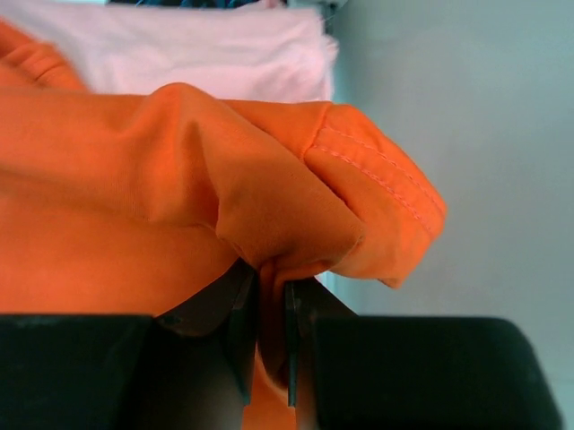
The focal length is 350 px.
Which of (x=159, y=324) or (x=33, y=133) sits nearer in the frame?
(x=159, y=324)

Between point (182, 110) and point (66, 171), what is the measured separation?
2.06 inches

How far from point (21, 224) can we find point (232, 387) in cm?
13.1

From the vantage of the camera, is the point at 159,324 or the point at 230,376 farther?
the point at 230,376

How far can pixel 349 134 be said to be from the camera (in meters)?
0.137

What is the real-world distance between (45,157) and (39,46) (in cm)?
7.7

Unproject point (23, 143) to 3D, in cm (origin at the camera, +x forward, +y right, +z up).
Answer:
(13.5, -10.2, 3.0)

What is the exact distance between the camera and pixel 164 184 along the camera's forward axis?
0.134 metres

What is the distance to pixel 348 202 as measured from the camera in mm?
129

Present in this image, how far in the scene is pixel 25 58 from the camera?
6.54 inches

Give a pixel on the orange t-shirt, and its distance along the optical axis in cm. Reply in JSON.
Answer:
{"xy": [179, 197], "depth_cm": 13.3}

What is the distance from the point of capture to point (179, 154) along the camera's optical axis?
13.0cm

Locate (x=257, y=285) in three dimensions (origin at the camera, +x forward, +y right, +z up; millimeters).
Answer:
(114, -10, -21)

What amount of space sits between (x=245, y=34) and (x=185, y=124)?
0.117 metres

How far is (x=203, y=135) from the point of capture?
0.125 metres

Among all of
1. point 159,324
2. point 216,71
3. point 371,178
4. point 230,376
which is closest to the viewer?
point 159,324

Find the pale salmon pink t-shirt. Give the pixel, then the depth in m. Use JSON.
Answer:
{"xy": [179, 54], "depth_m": 0.199}

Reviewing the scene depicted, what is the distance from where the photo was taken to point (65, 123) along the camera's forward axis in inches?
5.35

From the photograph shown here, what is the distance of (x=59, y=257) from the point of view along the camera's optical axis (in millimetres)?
153
